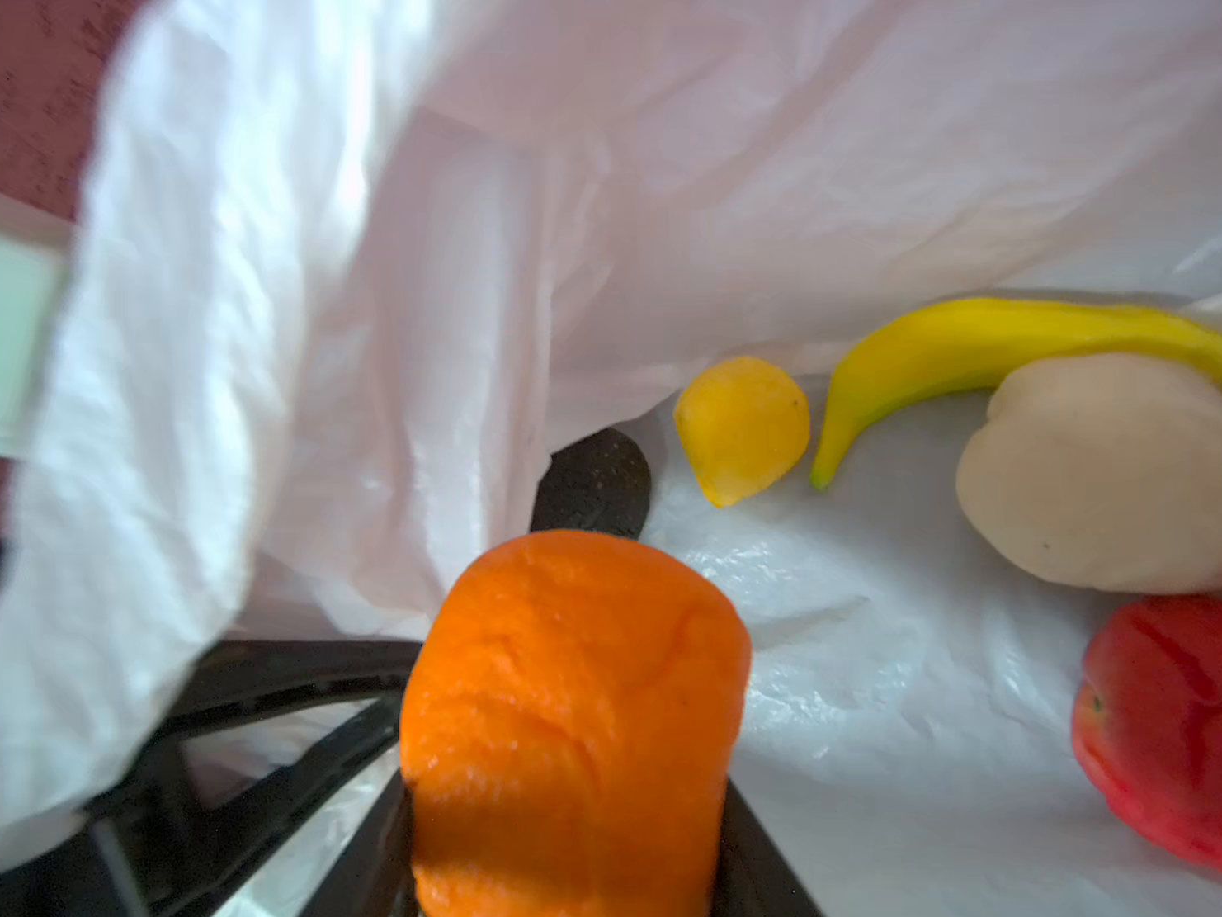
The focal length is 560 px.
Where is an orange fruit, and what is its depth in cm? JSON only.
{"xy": [582, 668], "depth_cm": 8.0}
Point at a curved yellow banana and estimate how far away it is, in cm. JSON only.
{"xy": [950, 348], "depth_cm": 21.0}
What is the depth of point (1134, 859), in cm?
18.1
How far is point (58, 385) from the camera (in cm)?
6.3
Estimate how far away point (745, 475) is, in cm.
22.9
